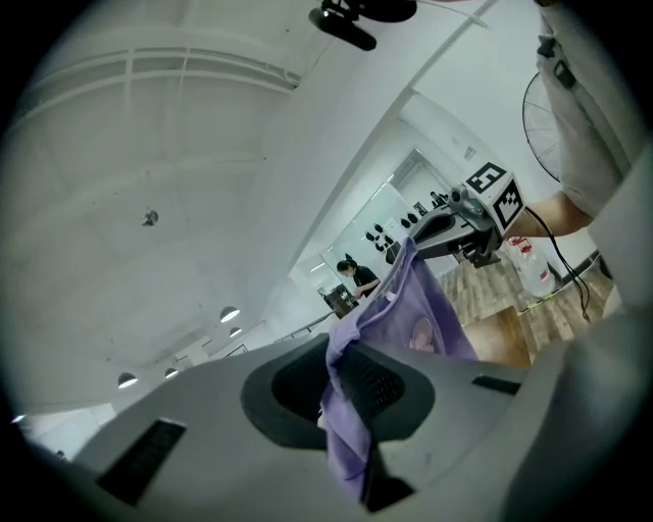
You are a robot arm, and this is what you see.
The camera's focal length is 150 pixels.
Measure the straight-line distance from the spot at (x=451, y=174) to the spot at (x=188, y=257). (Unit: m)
About 5.11 meters, straight-line.

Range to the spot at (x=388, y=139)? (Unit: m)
It's roughly 2.52 meters from the lens.

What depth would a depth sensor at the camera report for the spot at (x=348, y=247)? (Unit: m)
The spot at (x=348, y=247) sits about 4.32 meters away.

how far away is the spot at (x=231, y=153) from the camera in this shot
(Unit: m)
It's about 1.71 meters away.

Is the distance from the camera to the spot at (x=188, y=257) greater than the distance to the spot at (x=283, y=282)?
no

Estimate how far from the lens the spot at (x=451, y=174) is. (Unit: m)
The camera is 2.16 meters from the spot at (x=451, y=174).

